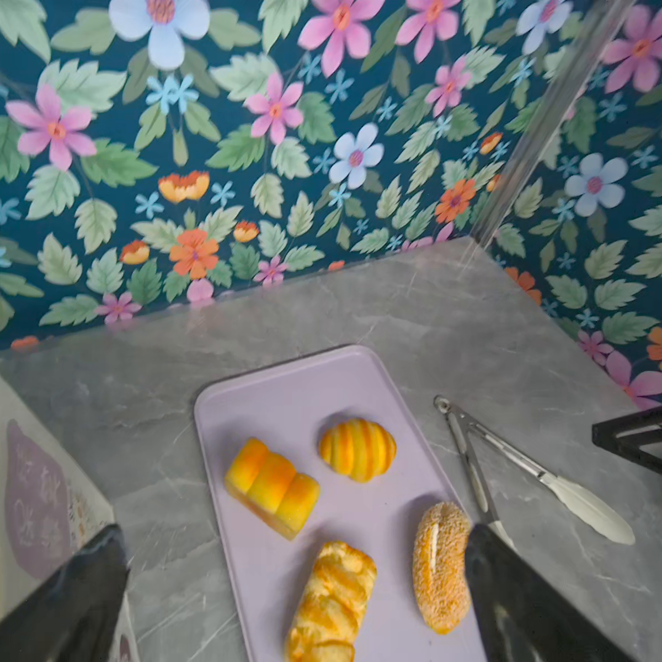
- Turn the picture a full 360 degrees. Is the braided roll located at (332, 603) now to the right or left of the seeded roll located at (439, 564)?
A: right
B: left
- B
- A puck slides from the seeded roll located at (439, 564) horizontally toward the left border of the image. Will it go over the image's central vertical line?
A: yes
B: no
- A
